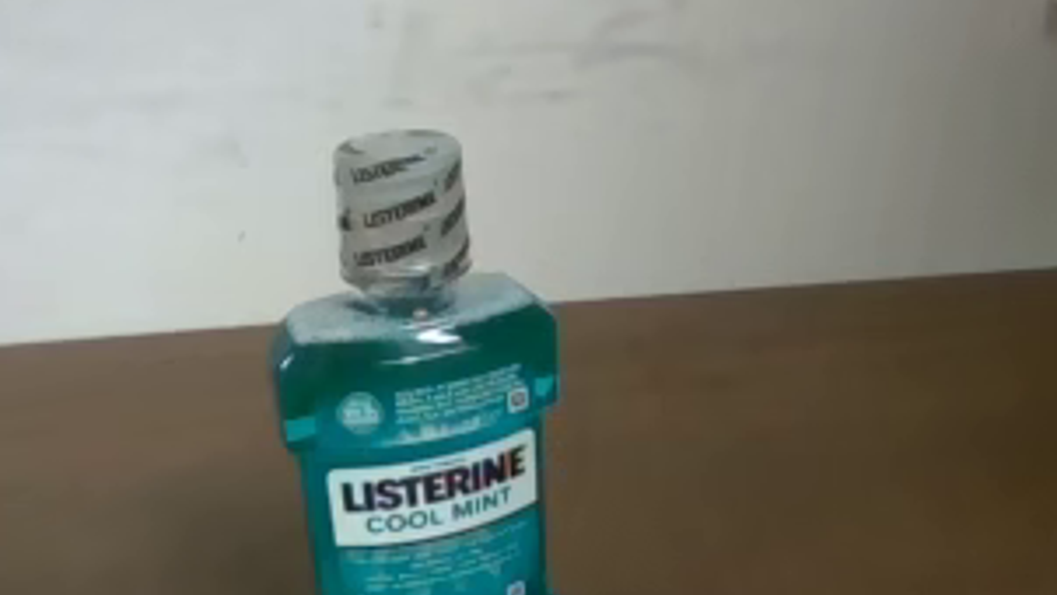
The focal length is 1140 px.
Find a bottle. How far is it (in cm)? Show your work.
Pixel: (411, 362)
Edges: (285, 439), (540, 422)
Size in pixels = sqrt((540 - 285)^2 + (439 - 422)^2) = 256 px
Physical size ≈ 6.8 cm
Distance = focal length * physical size / size in pixels = 1140 * 6.8 / 256 = 30.3 cm
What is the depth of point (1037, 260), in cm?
63.8
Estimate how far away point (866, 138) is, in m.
0.600
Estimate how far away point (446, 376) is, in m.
0.290
